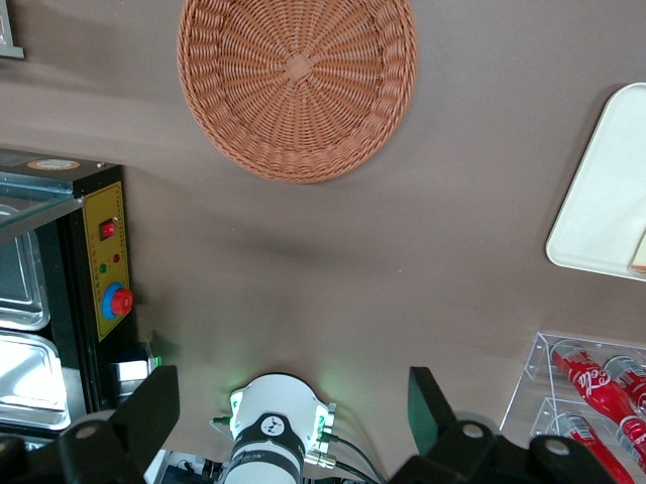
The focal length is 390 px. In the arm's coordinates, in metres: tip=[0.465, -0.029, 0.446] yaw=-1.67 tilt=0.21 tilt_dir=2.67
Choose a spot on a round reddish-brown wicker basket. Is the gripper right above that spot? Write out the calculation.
Round reddish-brown wicker basket: at (297, 86)
Going straight down, the gripper lands at: (339, 175)
Gap right in the image ~ -0.055 m
Gap up in the image ~ 0.122 m
Image right, in the arm's axes = (cos(yaw), sin(yaw)) = (cos(-1.67), sin(-1.67)) = (-0.099, -0.995)
Image up, in the arm's axes = (-sin(yaw), cos(yaw)) = (0.995, -0.099)
Move = gap right * image right + gap up * image up = -0.055 * (-0.099, -0.995) + 0.122 * (0.995, -0.099) = (0.127, 0.043) m
Goal = tip + move = (0.465, -0.029) + (0.127, 0.043) = (0.592, 0.014) m
Distance to move = sqrt(0.127**2 + 0.043**2) = 0.134 m
Lined up (within 0.02 m)? 0.134 >= 0.02, so no
